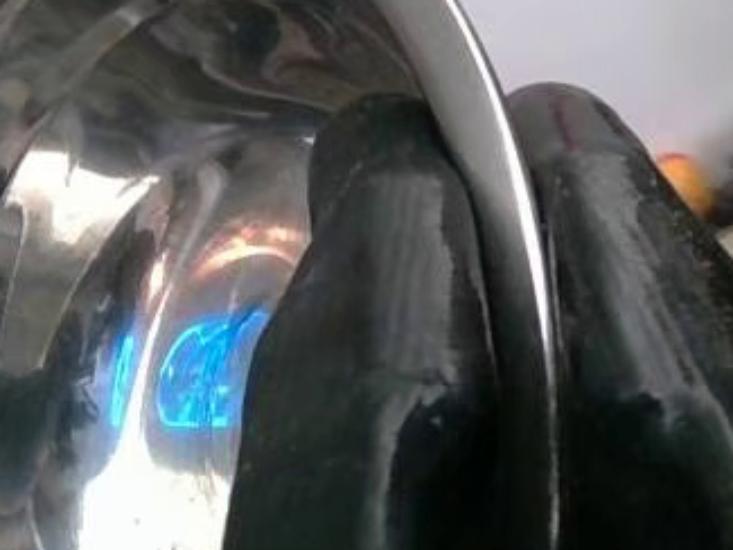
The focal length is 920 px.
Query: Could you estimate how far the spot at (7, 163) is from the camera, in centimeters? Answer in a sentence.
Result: The distance between the lens and the spot at (7, 163) is 16.4 cm.
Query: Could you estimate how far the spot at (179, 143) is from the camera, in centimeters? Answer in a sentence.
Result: The distance between the lens and the spot at (179, 143) is 15.6 cm.
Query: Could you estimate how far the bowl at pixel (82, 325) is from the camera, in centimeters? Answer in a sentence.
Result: The distance between the lens and the bowl at pixel (82, 325) is 17.1 cm.
